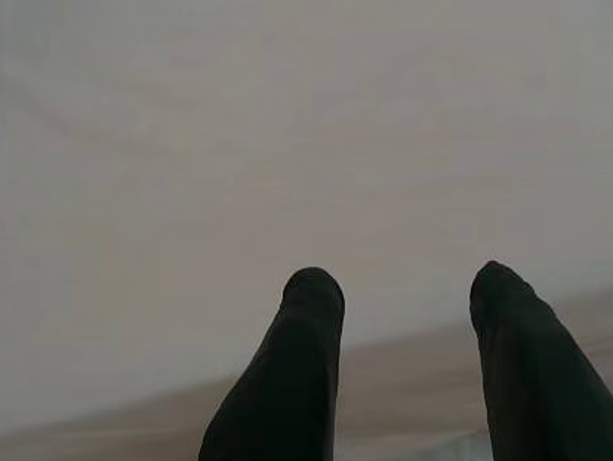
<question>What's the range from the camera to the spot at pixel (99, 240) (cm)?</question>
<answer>Roughly 34.0 centimeters</answer>
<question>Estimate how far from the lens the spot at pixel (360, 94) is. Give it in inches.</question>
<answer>Roughly 13.6 inches</answer>
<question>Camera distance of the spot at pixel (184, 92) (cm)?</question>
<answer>Roughly 36.9 centimeters</answer>
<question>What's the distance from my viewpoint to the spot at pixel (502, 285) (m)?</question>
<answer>Roughly 0.094 meters</answer>
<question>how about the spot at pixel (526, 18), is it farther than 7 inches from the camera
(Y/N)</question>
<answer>Y</answer>
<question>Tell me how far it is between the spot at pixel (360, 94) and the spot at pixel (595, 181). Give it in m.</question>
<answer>Roughly 0.138 meters</answer>
